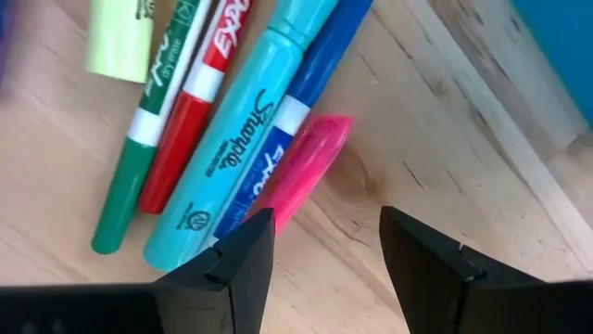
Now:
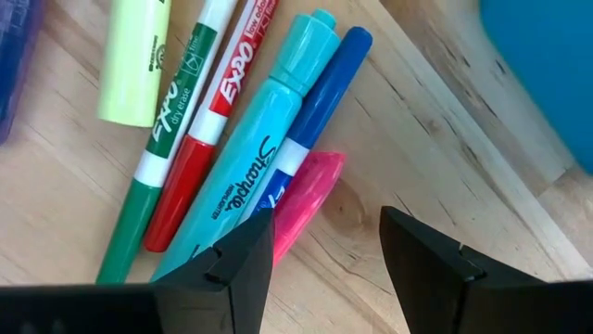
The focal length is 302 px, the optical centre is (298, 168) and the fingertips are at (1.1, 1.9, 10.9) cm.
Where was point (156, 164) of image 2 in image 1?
[149, 121]
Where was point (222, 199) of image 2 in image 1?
[216, 155]
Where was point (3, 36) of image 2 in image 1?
out of view
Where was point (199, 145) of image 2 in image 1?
[195, 101]
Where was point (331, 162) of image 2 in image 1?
[336, 129]
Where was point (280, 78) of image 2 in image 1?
[279, 28]
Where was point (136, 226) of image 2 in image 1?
[131, 187]
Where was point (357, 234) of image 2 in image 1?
[360, 200]
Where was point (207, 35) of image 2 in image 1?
out of view
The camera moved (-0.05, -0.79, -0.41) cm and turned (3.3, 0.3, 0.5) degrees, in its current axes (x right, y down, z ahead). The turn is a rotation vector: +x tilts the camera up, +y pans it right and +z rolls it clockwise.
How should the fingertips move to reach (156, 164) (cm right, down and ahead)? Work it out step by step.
Match in image 1: (149, 121)
Lens distortion: small
Without the rotation = (149, 121) rotated by (-3.3, -0.3, -0.5) degrees = (148, 140)
Shift in y = 140 - 164 = -24 px
Pixels from centre = 140 - 168 = -28 px
Depth = (focal length * move down - pixels from centre * move ahead) / shift = (302 * (-0.79) - (-28) * (-0.41)) / (-24) = (-238.58 - 11.48) / (-24) = -250.06 / (-24) = 10.4 cm
Right of the camera = (x - centre x) * depth / focal length = (156 - 298) * 10.4 / 302 = -4.9 cm
Down from the camera = (y - centre y) * depth / focal length = (164 - 168) * 10.4 / 302 = -0.1 cm
From the fingertips = (right, down, depth) - fingertips = (-4.9, -0.1, 10.4) - (1.1, 1.9, 10.9) = (-6.0, -2.0, -0.5) cm
Would closing now pinch that exact spot? no
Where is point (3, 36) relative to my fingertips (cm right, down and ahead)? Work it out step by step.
Match in image 1: out of view, so can't triangulate
Estimated depth: about 9.8 cm
Right of the camera = (x - centre x) * depth / focal length = (3 - 298) * 9.8 / 302 = -9.6 cm
Down from the camera = (y - centre y) * depth / focal length = (36 - 168) * 9.8 / 302 = -4.3 cm
From the fingertips = (right, down, depth) - fingertips = (-9.6, -4.3, 9.8) - (1.1, 1.9, 10.9) = (-10.7, -6.2, -1.1) cm
Would closing now pinch that exact spot? no
